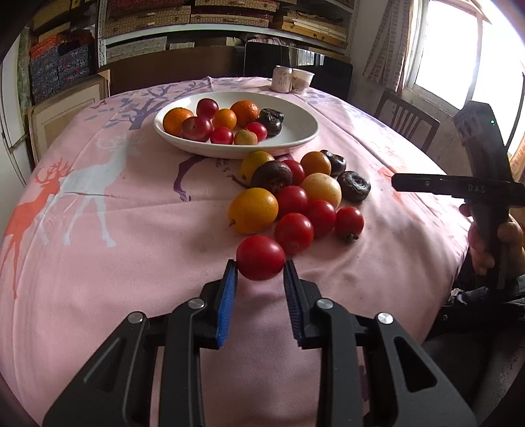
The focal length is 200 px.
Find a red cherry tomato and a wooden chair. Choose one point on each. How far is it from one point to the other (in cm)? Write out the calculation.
Red cherry tomato: at (260, 257), depth ≈ 11.4 cm
Wooden chair: at (406, 123), depth ≈ 75.9 cm
Gap across the image ≈ 91.7 cm
Depth gap = 75.9 − 11.4 = 64.5 cm
Straight-line distance = √(gap across the image² + depth gap²) = √(91.7² + 64.5²) = 112.1 cm
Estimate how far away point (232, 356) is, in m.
0.096
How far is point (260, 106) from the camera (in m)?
0.367
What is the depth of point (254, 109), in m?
0.285
